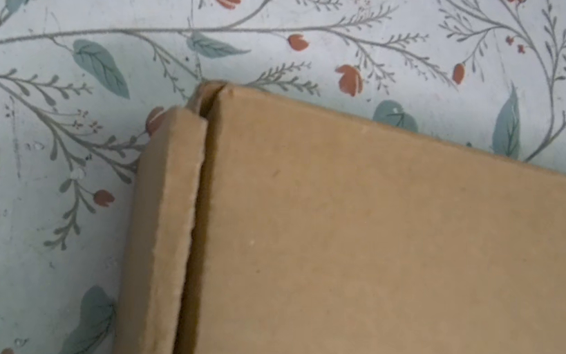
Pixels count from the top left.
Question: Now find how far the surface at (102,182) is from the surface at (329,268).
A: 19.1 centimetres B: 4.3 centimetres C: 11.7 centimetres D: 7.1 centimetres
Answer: D

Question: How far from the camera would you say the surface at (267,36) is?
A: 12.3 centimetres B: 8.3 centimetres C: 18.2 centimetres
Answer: C

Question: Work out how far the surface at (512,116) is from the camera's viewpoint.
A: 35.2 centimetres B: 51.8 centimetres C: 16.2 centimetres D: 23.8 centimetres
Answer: D

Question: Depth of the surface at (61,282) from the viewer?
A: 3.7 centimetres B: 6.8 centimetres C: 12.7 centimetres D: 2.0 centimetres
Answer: C

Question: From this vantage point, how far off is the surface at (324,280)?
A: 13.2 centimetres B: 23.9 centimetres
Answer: A

